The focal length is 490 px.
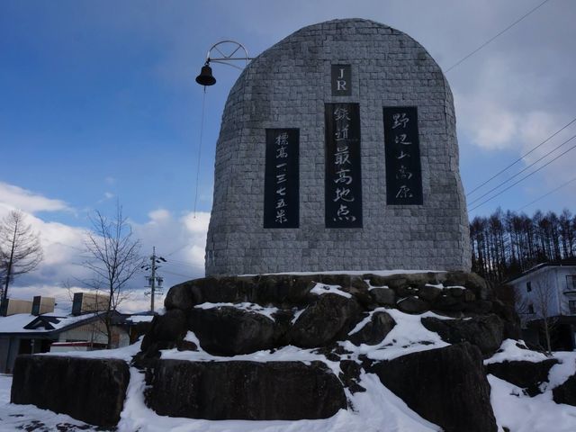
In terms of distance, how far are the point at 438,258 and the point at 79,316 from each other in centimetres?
2405

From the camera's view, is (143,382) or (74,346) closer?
(143,382)

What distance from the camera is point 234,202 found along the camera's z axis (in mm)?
10977

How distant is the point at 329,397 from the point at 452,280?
151 inches

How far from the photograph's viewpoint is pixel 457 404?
685 cm

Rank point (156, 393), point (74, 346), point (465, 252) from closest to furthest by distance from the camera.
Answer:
point (156, 393)
point (465, 252)
point (74, 346)

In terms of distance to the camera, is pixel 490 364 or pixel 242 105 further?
pixel 242 105

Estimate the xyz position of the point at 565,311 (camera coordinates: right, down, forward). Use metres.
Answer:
(18.16, 6.27, 31.73)

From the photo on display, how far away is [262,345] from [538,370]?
462cm

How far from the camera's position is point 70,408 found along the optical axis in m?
8.25

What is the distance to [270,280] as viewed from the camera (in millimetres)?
9664

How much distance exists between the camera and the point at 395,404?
23.9ft

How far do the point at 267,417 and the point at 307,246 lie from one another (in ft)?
13.6

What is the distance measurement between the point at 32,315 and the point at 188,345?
2416cm

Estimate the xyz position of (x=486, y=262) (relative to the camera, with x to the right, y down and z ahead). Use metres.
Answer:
(18.97, 4.43, 46.38)

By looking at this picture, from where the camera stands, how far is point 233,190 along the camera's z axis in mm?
11047

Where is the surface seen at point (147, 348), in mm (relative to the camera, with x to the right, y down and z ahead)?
(-2731, 2574, 9406)

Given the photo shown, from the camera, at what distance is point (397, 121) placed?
11.3 metres

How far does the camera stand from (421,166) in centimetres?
1106

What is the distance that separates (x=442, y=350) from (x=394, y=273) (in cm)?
293

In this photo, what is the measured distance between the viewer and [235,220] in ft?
35.7

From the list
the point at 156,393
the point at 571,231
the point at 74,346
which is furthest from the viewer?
the point at 571,231

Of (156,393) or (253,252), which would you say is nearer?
(156,393)
